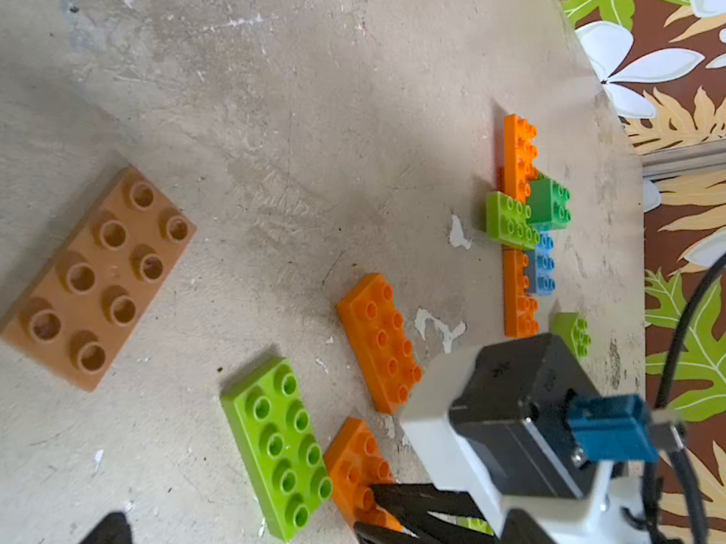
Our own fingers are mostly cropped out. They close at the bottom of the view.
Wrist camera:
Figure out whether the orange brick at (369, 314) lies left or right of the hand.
Right, no doubt.
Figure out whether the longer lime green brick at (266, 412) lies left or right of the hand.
Left, no doubt.
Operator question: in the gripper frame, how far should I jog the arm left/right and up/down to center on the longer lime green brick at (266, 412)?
You'd move 0.9 inches to the left and 2.0 inches down.
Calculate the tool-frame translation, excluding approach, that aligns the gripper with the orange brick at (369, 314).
To center the orange brick at (369, 314) on the tool axis, the gripper moves 1.0 inches to the right and 1.8 inches down.
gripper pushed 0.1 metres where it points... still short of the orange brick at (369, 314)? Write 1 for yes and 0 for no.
1
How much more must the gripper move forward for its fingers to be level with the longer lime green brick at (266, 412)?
Looks like 3.4 inches.
